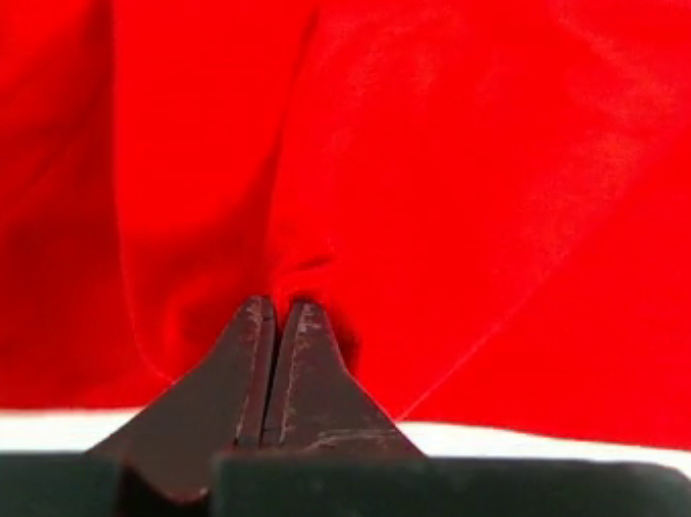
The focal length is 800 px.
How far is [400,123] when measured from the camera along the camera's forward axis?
0.230 m

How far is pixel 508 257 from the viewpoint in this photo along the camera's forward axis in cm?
25.4

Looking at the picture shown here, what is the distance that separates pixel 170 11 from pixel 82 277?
0.084 metres

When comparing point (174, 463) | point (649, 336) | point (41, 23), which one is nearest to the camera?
point (174, 463)

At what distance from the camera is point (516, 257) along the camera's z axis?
25.5 centimetres

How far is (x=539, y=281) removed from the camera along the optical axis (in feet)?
0.855

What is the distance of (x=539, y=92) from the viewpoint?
238 mm

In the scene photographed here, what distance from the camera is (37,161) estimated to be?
0.730 ft

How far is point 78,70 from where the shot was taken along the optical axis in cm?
21.2

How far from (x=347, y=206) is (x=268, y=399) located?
138 millimetres

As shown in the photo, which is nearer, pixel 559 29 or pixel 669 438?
pixel 559 29

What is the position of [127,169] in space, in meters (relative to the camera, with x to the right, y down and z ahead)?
(-0.061, -0.025, 0.222)

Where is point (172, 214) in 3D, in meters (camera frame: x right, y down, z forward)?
(-0.050, -0.013, 0.227)

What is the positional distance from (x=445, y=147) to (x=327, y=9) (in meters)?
0.053

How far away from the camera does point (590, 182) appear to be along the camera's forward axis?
0.252 metres

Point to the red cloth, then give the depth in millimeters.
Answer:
[535, 100], 238 millimeters

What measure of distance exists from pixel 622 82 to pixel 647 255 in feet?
0.239

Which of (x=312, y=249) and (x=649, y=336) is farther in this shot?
(x=649, y=336)
